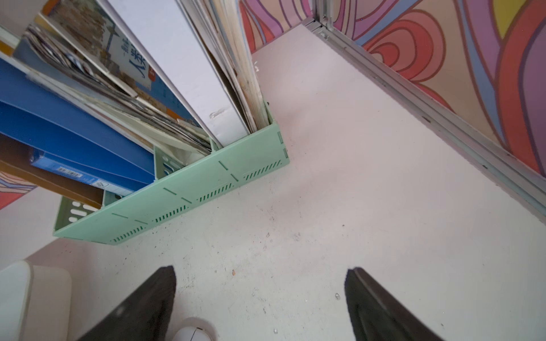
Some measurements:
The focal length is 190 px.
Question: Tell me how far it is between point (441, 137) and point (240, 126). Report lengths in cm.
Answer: ~26.6 centimeters

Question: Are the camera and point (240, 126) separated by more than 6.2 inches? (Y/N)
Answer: Y

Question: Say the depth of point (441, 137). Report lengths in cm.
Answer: ~25.2 centimeters

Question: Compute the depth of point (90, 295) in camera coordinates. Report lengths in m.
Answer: ~0.302 meters

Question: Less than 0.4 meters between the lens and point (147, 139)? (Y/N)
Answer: Y

